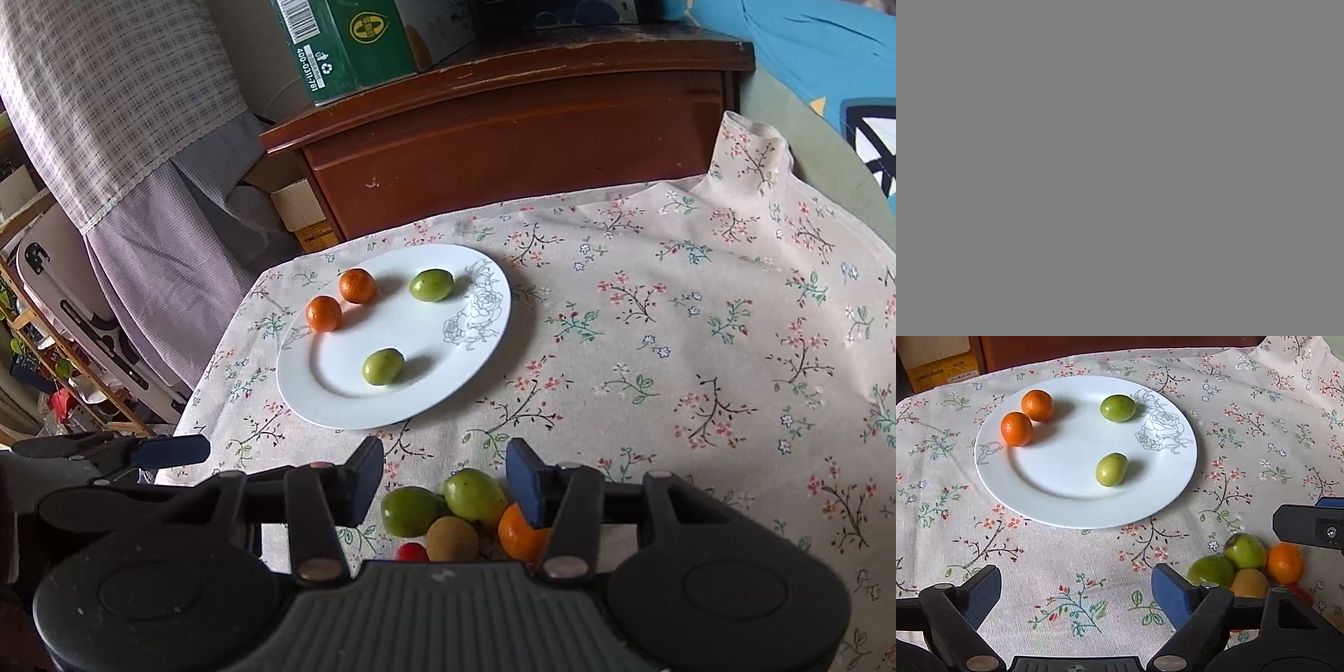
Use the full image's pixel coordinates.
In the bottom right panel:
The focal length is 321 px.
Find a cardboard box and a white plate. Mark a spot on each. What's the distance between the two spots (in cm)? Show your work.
Cardboard box: at (934, 347), depth ≈ 44.5 cm
White plate: at (1059, 506), depth ≈ 24.8 cm
Gap in the image plane ≈ 33.0 cm
Depth gap = 44.5 − 24.8 = 19.7 cm
Total distance = √(gap in the image plane² + depth gap²) = √(33.0² + 19.7²) = 38.4 cm
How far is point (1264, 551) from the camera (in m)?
0.205
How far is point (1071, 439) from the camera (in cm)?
30.6
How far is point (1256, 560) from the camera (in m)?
0.201
